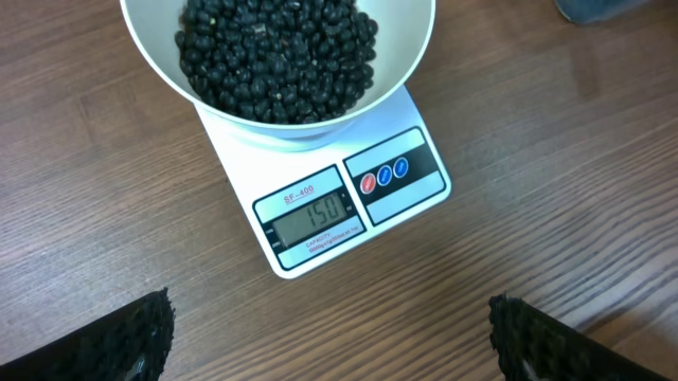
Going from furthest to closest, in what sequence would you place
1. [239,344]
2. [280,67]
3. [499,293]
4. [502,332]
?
1. [499,293]
2. [239,344]
3. [280,67]
4. [502,332]

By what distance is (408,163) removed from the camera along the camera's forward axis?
0.268 meters

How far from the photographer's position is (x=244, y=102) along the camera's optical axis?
0.700 ft

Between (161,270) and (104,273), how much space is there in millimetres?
39

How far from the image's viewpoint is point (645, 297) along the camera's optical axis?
0.299 meters

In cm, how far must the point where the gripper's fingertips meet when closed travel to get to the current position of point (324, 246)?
15.9

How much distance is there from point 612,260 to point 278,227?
29.3 cm

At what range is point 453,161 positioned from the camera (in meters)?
0.295

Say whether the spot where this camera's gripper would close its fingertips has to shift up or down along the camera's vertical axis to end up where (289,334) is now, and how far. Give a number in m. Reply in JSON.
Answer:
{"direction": "down", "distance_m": 0.074}

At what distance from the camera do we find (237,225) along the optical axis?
26.3 centimetres

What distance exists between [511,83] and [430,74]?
77 millimetres

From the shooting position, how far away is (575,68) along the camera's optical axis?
32.5 cm

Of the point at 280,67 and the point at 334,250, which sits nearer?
the point at 280,67

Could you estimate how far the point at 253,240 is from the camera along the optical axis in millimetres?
263

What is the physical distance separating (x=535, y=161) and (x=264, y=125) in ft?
0.820

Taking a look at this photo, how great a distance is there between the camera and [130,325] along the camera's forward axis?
76mm

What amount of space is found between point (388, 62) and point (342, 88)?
0.035m

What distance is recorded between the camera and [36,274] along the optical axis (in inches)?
9.45

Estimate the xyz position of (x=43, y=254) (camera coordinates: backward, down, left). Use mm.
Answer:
(-242, 45, 211)

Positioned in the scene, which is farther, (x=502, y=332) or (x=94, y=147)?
(x=94, y=147)

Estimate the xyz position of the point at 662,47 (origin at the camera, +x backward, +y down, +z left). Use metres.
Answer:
(-0.342, -0.145, -0.323)

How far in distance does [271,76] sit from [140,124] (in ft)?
0.382

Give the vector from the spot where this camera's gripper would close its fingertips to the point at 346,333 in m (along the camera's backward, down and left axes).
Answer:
(-0.168, 0.076, -0.006)

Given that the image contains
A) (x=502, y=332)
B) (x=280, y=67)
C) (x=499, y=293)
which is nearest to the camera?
(x=502, y=332)

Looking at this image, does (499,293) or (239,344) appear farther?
(499,293)

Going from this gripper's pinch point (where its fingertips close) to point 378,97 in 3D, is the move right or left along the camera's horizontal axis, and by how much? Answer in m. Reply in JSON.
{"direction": "right", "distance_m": 0.023}

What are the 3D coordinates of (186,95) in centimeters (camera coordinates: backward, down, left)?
(-16.9, -4.7, 7.6)
